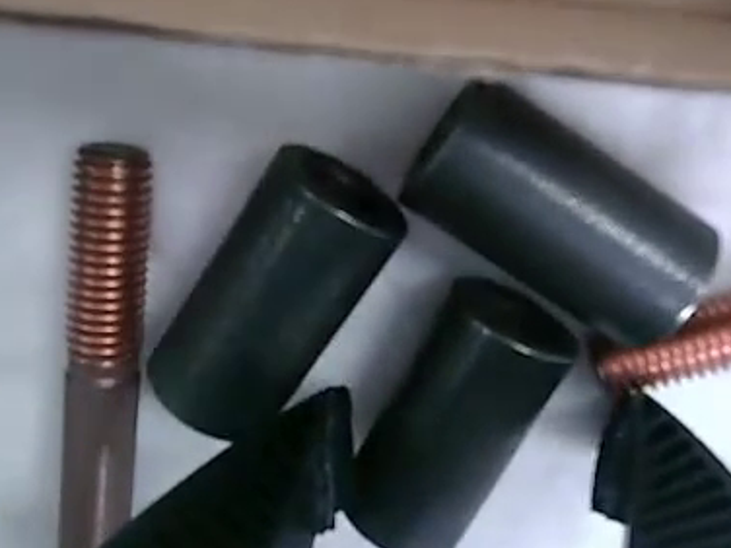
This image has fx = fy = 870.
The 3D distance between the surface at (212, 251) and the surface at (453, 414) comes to 3.9 cm.
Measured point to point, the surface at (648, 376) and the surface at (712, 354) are 0.9 cm apart.
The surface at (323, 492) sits 11.5 cm from the camera.
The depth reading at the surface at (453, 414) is 11.1 cm.
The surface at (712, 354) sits 11.2 cm from the camera.
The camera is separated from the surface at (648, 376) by 11.5 cm.
